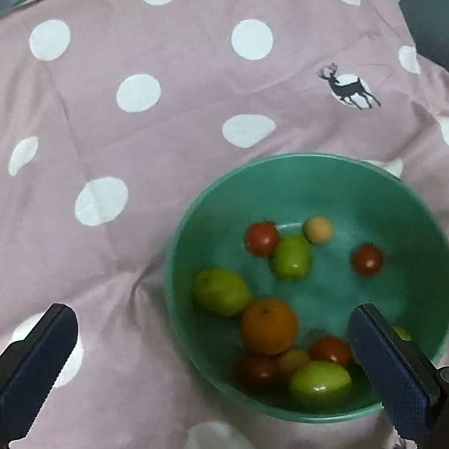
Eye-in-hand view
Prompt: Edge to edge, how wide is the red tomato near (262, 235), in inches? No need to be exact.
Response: 1 inch

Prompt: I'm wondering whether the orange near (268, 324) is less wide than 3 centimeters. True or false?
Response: False

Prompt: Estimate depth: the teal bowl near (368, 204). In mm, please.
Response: 260 millimeters

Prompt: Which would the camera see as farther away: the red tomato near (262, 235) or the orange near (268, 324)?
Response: The red tomato

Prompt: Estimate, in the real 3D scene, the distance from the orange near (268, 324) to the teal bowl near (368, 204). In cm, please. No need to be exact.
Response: 14 centimeters

